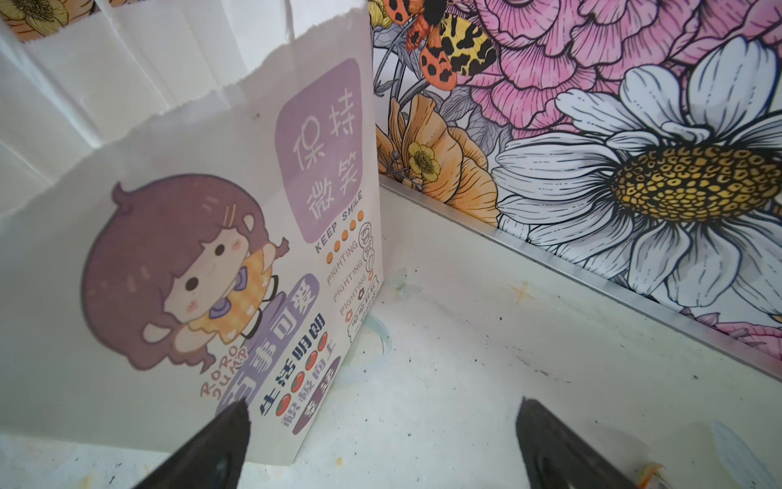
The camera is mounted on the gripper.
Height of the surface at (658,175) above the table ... 5.0 inches
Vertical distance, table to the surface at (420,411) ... 0.0 inches
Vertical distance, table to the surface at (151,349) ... 8.3 inches
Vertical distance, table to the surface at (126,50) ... 10.1 inches
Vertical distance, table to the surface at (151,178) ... 10.1 inches
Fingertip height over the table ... 8.0 inches
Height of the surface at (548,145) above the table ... 4.8 inches
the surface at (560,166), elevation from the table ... 4.1 inches
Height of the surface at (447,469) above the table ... 0.0 inches
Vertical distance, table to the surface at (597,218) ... 2.4 inches
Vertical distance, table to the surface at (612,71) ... 7.7 inches
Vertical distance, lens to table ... 12.2 inches
